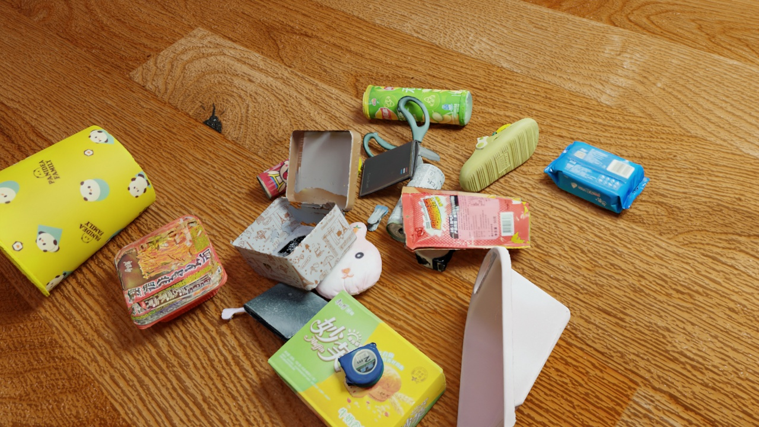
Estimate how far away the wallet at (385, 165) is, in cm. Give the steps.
Edge pixels: (359, 196), (418, 142)
True size across the view ≈ 15.0 cm
Size in the image = √((418 - 359)² + (196 - 142)²) = 80 px
Focal length ≈ 540 px
Depth = focal length × true size / size in the image = 540 × 15.0 / 80 = 101.2 cm
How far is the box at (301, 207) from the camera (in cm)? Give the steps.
Edge pixels: (354, 131), (273, 279)
True size across the view ≈ 28.6 cm
Size in the image = √((354 - 273)² + (279 - 131)²) = 169 px
Depth = focal length × true size / size in the image = 540 × 28.6 / 169 = 91.4 cm
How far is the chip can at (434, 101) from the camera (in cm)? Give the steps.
Edge pixels: (362, 102), (471, 108)
True size across the view ≈ 22.7 cm
Size in the image = √((471 - 362)² + (108 - 102)²) = 109 px
Depth = focal length × true size / size in the image = 540 × 22.7 / 109 = 112.5 cm
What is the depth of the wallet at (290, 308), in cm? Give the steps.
Edge pixels: (271, 331), (312, 292)
True size across the view ≈ 9.2 cm
Size in the image = √((312 - 271)² + (331 - 292)²) = 57 px
Depth = focal length × true size / size in the image = 540 × 9.2 / 57 = 87.2 cm
